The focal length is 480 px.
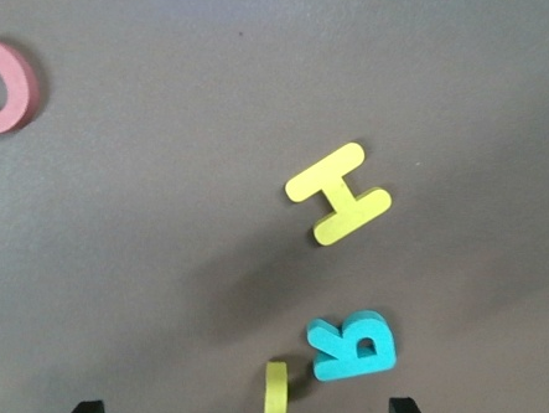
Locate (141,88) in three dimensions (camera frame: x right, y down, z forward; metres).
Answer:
(-0.048, -0.043, 0.177)

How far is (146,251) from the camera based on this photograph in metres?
0.191

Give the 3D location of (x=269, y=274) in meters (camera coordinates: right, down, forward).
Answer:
(-0.002, 0.028, 0.194)

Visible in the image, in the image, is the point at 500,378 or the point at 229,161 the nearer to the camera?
the point at 229,161

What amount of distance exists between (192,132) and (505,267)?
13.8 cm

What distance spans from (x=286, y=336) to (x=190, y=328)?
41mm

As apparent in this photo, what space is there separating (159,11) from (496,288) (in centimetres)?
17.0

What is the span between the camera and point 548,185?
0.188 metres

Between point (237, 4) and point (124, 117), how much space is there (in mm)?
57

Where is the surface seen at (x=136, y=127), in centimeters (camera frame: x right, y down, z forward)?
(-5.1, -2.9, 18.0)

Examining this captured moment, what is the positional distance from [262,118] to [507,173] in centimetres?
9.8

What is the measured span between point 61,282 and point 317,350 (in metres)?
0.110

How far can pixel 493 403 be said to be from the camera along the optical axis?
0.693 feet

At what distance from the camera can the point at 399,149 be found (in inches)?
7.25

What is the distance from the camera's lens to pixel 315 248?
192mm

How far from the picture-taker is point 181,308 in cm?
19.7

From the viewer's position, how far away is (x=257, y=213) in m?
0.188

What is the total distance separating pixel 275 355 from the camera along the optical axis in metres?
0.203

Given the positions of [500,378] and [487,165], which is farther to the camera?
[500,378]

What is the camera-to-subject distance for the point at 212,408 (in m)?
0.209
